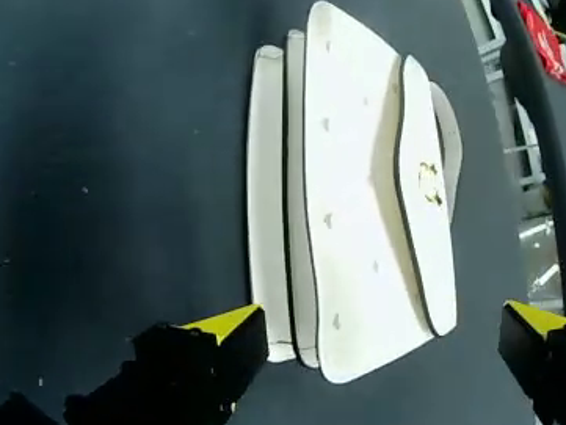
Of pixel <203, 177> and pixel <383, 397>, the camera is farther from pixel <383, 397>.
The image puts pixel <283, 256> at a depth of nineteen centimetres.
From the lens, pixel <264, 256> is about nineteen centimetres away.
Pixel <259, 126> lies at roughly twenty centimetres from the camera.
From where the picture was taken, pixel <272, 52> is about twenty-one centimetres away.
